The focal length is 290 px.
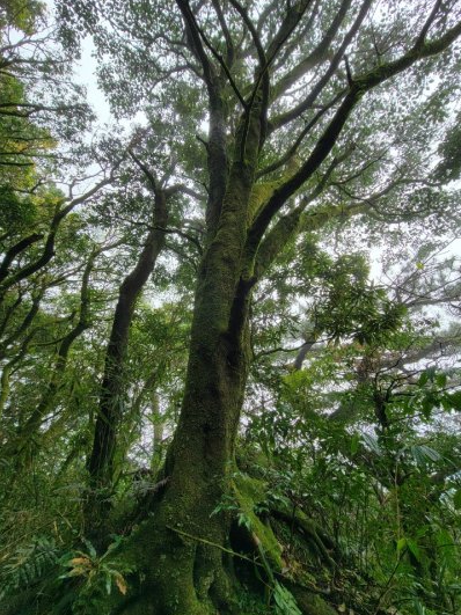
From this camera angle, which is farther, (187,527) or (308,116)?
(308,116)

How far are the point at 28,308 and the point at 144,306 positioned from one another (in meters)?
2.17

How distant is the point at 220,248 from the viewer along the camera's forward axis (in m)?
2.77

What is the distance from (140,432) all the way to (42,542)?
5.58 ft

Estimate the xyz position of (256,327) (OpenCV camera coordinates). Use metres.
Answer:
(0.43, 0.31, 4.71)

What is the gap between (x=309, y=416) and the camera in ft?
6.89

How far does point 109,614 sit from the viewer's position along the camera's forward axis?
1458 millimetres

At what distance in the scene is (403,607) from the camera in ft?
5.37

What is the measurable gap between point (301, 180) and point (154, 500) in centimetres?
243

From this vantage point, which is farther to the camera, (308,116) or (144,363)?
(308,116)

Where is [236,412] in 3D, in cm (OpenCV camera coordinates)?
(6, 84, 236)

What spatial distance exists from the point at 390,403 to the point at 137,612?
2091 millimetres

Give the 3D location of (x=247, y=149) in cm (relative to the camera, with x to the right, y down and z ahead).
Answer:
(20, -178, 328)

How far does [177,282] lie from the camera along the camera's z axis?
6540 millimetres

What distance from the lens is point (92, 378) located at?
9.92 ft

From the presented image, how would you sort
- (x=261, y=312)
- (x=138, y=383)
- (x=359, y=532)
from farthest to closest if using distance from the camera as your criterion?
(x=261, y=312), (x=138, y=383), (x=359, y=532)

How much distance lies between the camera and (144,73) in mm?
5779

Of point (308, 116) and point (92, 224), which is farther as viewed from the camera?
point (308, 116)

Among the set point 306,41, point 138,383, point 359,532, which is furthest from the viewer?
point 306,41

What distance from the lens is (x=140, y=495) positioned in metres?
2.11

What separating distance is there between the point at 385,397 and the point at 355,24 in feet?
12.1

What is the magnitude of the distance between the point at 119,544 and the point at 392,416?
7.30ft

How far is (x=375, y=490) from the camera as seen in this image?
1.82m
